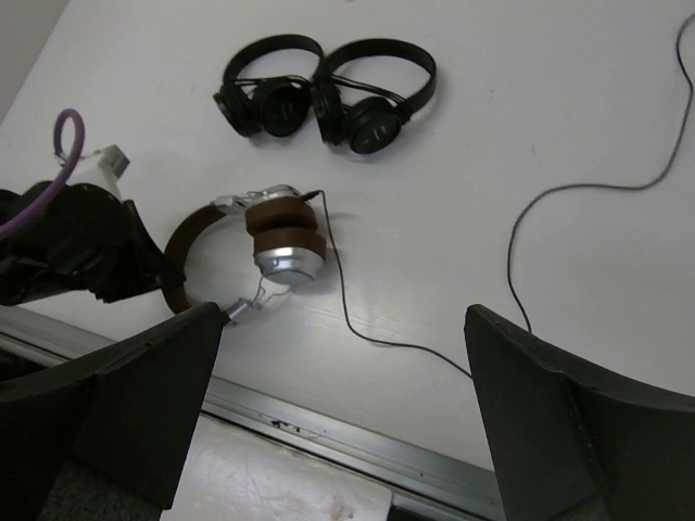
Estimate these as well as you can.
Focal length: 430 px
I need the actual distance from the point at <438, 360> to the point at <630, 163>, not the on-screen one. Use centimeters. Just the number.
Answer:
29.0
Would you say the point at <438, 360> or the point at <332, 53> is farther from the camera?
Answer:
point at <332, 53>
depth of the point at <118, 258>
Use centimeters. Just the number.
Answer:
40.7
